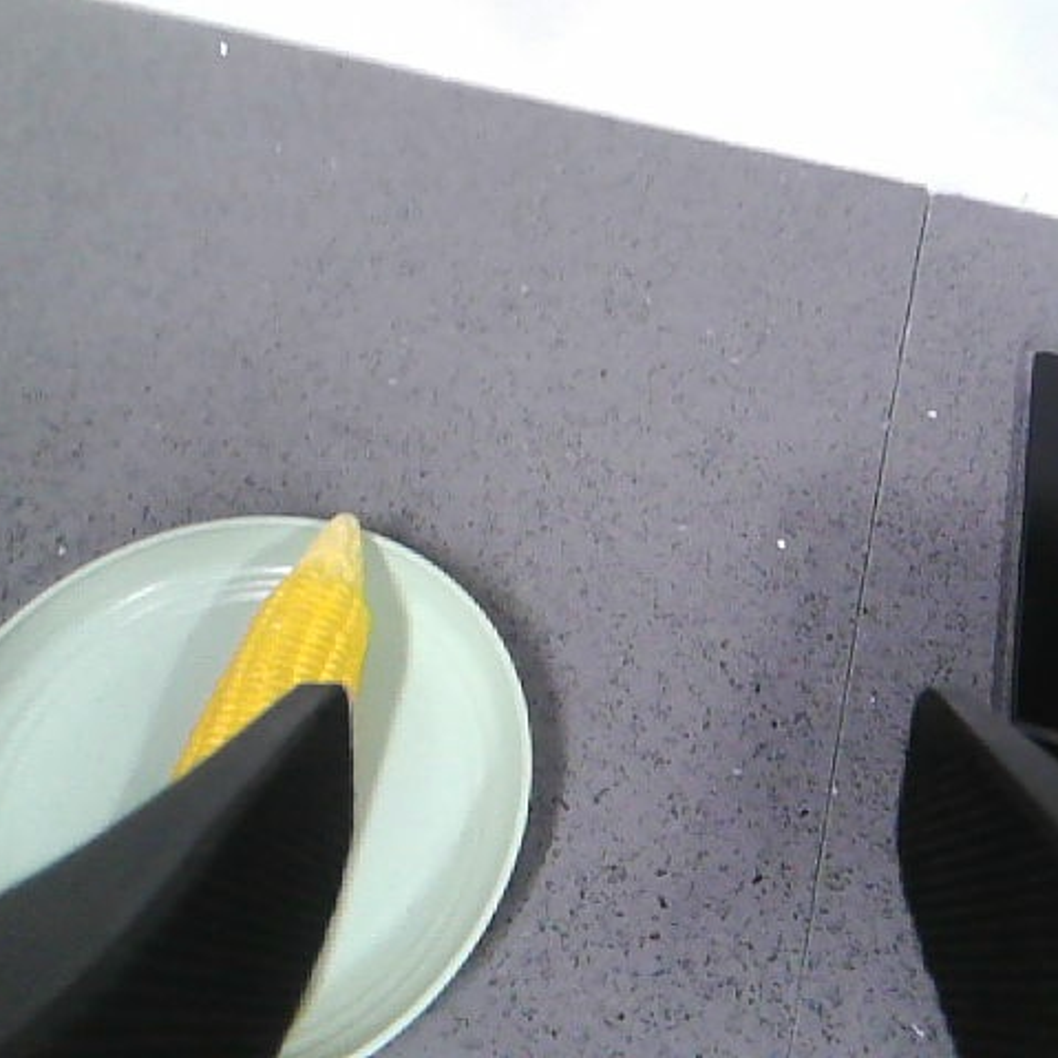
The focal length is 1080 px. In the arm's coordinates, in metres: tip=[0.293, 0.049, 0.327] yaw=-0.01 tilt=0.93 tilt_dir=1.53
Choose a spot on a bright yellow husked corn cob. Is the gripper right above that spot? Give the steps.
Bright yellow husked corn cob: at (310, 632)
Where the gripper would land: (584, 1029)
Error right in the picture ≈ -0.095 m
Error up in the picture ≈ 0.111 m
Picture right, in the arm's axes = (cos(yaw), sin(yaw)) = (cos(-0.01), sin(-0.01)) = (1.000, -0.010)
Picture up, in the arm's axes = (-sin(yaw), cos(yaw)) = (0.010, 1.000)
Move = error right · picture right + error up · picture up = -0.095 · (1.000, -0.010) + 0.111 · (0.010, 1.000) = (-0.094, 0.112) m
Target = tip + move = (0.293, 0.049) + (-0.094, 0.112) = (0.199, 0.161) m
Length of the move = √((-0.094)² + 0.112²) = 0.146 m
Lined up (within 0.02 m)? 0.146 ≥ 0.02, so no
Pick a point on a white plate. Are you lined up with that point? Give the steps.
White plate: at (65, 721)
Where the gripper would land: (584, 1029)
Error right in the picture ≈ -0.180 m
Error up in the picture ≈ 0.092 m
Picture right, in the arm's axes = (cos(yaw), sin(yaw)) = (cos(-0.01), sin(-0.01)) = (1.000, -0.010)
Picture up, in the arm's axes = (-sin(yaw), cos(yaw)) = (0.010, 1.000)
Move = error right · picture right + error up · picture up = -0.180 · (1.000, -0.010) + 0.092 · (0.010, 1.000) = (-0.179, 0.094) m
Target = tip + move = (0.293, 0.049) + (-0.179, 0.094) = (0.114, 0.143) m
Length of the move = √((-0.179)² + 0.094²) = 0.202 m
Lined up (within 0.02 m)? 0.202 ≥ 0.02, so no
